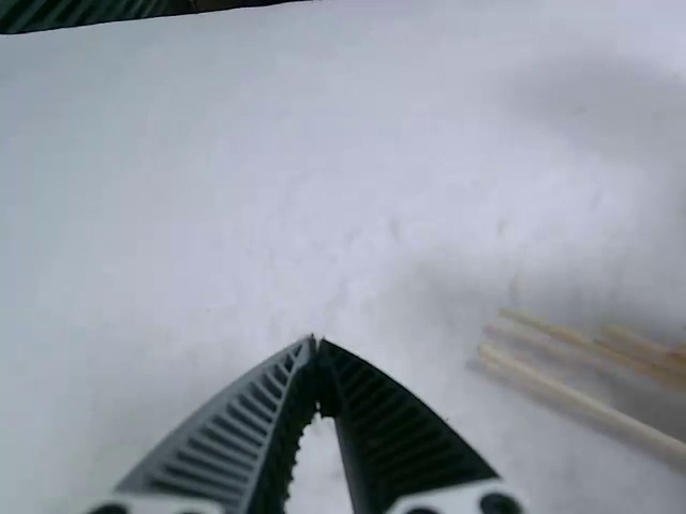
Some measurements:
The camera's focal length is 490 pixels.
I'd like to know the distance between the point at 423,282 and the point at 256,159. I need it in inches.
4.5
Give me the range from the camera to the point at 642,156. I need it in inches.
9.1
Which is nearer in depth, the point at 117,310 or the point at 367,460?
point at 367,460
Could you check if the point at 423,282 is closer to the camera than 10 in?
Yes
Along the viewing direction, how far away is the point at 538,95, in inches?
10.2
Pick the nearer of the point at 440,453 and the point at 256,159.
point at 440,453
